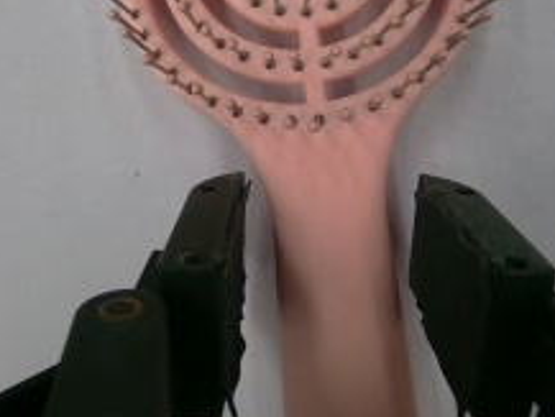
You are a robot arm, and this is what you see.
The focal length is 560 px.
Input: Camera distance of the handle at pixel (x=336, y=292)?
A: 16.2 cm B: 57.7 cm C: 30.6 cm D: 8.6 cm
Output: D: 8.6 cm
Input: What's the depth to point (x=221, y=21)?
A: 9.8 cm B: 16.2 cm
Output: A: 9.8 cm
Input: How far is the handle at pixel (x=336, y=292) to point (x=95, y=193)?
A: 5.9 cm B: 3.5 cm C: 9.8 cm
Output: A: 5.9 cm
